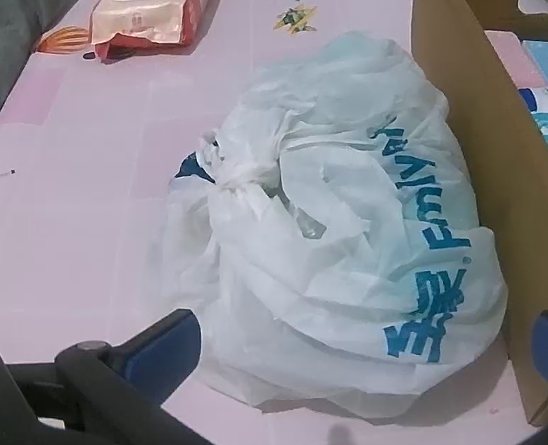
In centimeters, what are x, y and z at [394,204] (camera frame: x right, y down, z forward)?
(5.4, -0.8, 22.9)

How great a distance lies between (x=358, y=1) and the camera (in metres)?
0.560

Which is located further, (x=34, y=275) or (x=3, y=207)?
(x=3, y=207)

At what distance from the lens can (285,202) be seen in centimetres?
25.4

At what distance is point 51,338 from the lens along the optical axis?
0.304 meters

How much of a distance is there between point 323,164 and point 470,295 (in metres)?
0.093

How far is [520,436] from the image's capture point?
0.245 m

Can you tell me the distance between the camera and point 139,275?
0.333 metres

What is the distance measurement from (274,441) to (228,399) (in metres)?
0.034

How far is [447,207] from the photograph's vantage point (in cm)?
24.0

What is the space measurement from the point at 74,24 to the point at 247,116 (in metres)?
0.391

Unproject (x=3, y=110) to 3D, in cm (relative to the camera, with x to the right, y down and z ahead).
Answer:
(-26.8, -10.2, 45.8)

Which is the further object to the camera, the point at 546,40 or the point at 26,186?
the point at 546,40

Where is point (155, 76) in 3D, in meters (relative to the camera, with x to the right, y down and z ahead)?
(-0.117, -0.138, 0.487)

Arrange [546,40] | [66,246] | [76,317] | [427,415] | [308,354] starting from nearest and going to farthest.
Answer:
[308,354], [427,415], [76,317], [66,246], [546,40]

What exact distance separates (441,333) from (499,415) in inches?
3.41

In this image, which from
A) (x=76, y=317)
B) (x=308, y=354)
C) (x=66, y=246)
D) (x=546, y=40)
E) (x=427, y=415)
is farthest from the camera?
(x=546, y=40)

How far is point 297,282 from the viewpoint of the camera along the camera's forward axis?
22.1cm

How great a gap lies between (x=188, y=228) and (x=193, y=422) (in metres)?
0.104

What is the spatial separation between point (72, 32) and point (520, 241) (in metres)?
0.521

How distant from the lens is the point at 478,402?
0.851ft

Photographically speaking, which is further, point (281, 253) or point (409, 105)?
point (409, 105)

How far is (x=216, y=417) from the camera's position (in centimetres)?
26.9
